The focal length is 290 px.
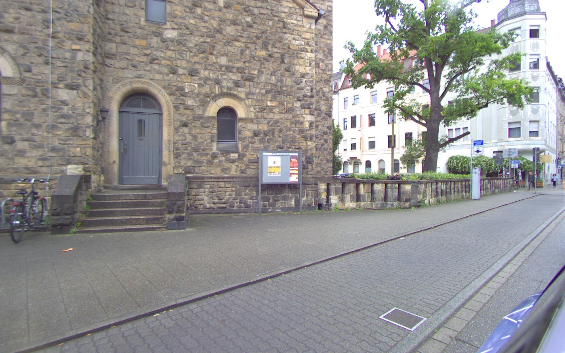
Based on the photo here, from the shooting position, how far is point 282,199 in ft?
32.3

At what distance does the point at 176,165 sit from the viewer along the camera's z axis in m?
8.95

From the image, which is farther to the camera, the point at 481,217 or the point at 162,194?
the point at 481,217

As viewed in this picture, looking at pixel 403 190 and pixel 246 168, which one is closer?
pixel 246 168

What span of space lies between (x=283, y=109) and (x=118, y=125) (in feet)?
16.9

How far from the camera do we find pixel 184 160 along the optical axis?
9008mm

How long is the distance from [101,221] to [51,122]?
9.06ft

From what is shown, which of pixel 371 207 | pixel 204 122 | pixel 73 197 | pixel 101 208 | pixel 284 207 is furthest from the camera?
pixel 371 207

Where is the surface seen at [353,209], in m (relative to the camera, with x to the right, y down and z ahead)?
(2.74, 1.26, 10.66)

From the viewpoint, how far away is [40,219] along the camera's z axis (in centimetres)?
672

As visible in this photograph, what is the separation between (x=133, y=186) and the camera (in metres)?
8.60

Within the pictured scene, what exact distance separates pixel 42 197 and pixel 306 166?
23.8ft

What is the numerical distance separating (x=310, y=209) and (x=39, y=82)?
824cm

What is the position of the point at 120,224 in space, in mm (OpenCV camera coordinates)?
(-3617, 1119, 6696)

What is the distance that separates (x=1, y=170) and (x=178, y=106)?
4.45 meters

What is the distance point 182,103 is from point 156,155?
5.75 ft

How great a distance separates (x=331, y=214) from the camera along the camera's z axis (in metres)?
9.30

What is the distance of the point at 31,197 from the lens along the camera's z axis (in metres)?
6.26

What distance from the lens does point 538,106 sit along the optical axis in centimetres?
3202

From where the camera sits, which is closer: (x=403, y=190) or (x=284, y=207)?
(x=284, y=207)

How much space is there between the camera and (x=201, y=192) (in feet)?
29.8

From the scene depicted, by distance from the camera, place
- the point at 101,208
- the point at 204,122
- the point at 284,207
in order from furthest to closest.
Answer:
the point at 284,207 > the point at 204,122 > the point at 101,208

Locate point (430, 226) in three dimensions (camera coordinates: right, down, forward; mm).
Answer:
(4044, 1380, 7805)
